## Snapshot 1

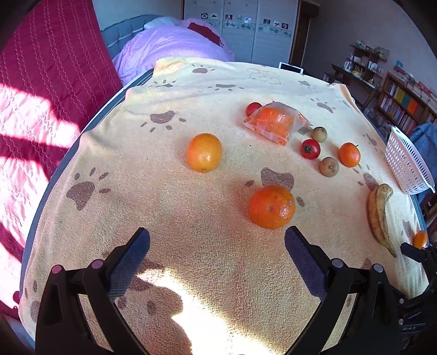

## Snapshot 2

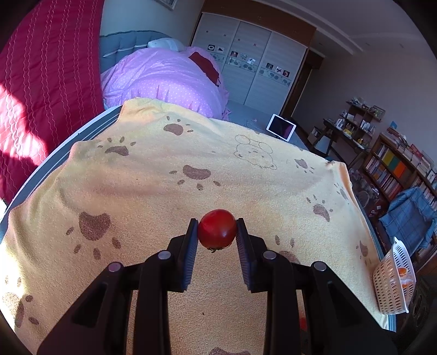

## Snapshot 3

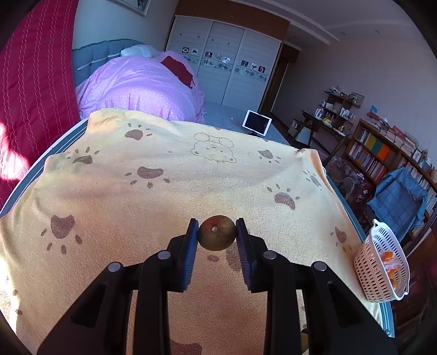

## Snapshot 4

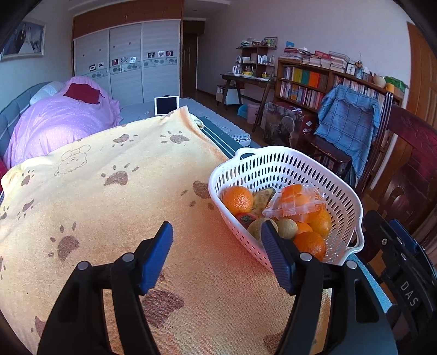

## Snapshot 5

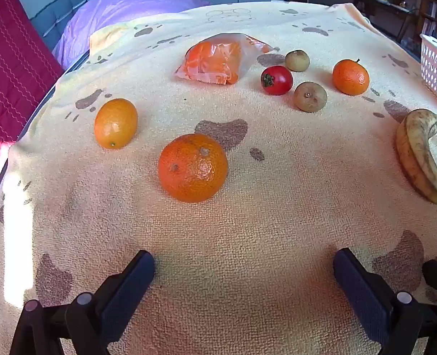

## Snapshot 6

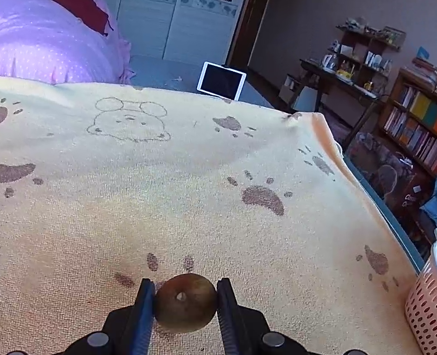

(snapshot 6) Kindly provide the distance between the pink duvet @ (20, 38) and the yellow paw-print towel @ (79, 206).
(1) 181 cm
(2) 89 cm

(2)

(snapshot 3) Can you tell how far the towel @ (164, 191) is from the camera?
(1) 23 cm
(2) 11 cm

(1)

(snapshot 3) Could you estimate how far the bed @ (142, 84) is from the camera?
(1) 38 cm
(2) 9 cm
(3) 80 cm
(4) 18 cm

(3)

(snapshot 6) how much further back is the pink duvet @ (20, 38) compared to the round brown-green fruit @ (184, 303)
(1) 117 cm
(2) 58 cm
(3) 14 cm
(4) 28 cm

(2)

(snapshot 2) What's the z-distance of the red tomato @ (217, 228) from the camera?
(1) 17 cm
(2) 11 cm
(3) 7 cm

(2)

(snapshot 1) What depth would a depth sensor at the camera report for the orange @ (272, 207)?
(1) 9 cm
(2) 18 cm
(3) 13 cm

(3)

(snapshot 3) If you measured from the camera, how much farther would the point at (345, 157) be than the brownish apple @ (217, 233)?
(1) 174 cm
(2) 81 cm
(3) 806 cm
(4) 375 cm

(1)

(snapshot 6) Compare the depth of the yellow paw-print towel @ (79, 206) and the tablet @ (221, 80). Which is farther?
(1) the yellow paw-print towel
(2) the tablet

(2)

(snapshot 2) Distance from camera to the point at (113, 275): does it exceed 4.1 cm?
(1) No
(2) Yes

(2)

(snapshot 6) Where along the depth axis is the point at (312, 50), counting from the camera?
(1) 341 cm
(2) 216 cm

(1)

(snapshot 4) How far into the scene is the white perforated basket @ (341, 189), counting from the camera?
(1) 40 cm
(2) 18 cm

(2)

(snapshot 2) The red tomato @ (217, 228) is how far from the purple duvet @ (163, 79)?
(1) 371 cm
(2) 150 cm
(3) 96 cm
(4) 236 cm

(3)

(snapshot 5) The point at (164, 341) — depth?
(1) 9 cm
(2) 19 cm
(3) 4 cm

(1)

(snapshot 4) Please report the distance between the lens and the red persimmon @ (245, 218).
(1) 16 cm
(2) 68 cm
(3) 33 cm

(1)

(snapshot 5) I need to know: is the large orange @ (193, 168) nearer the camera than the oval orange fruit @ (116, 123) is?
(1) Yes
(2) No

(1)

